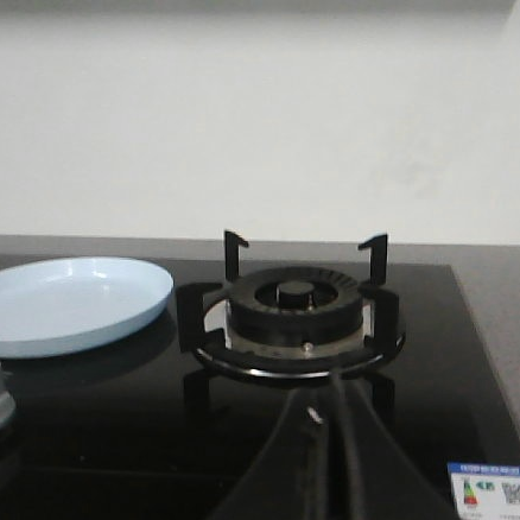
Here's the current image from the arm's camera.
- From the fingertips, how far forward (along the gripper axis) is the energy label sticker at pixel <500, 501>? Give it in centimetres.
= 13.6
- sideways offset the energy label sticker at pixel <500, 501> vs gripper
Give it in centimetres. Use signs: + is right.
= 8.7
